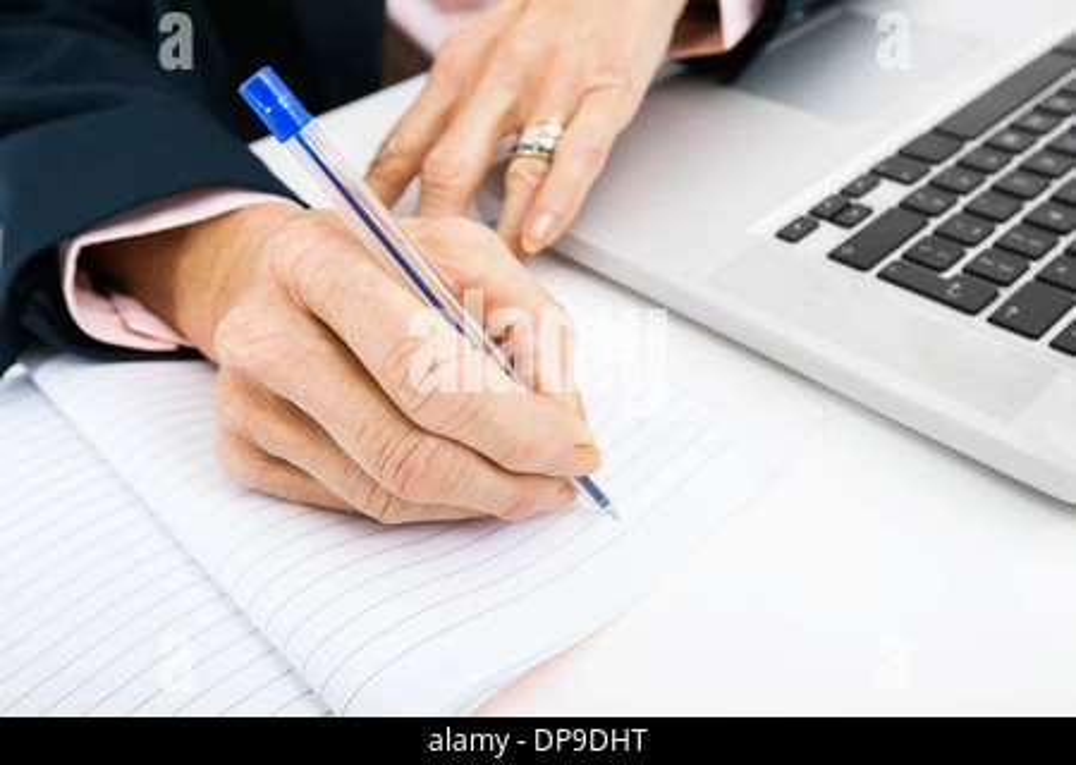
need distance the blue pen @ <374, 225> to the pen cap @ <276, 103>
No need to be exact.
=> It comes to 0.03 metres.
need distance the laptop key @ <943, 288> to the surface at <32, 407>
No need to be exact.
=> It comes to 0.24 metres.
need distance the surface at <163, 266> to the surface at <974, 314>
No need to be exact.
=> It comes to 0.22 metres.
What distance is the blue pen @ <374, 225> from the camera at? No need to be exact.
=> Looks like 0.31 metres.
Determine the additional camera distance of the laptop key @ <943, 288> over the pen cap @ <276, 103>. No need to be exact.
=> by 0.07 metres
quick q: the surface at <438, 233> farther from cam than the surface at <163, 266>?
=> no
